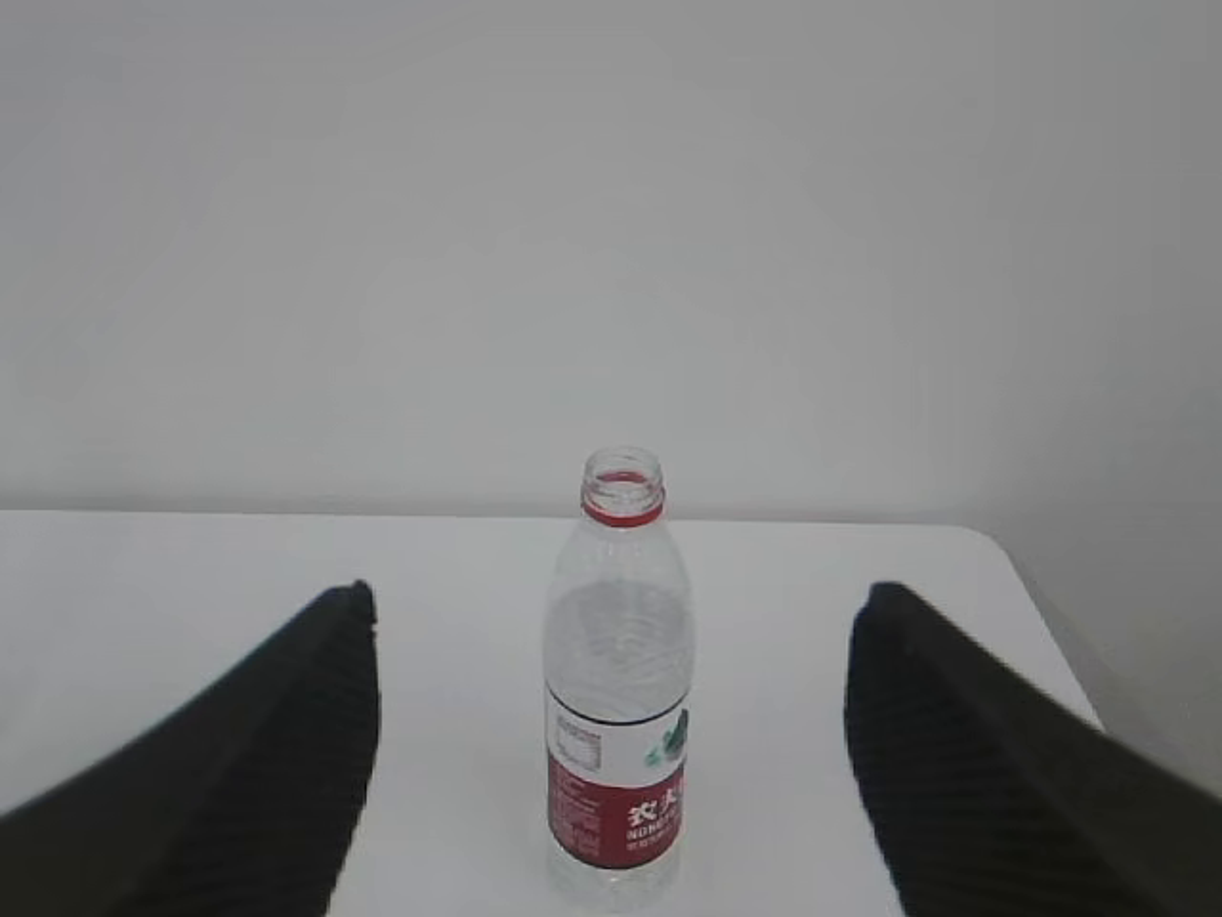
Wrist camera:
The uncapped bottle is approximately 6.0 cm in width.
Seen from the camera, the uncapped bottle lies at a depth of 36.3 cm.
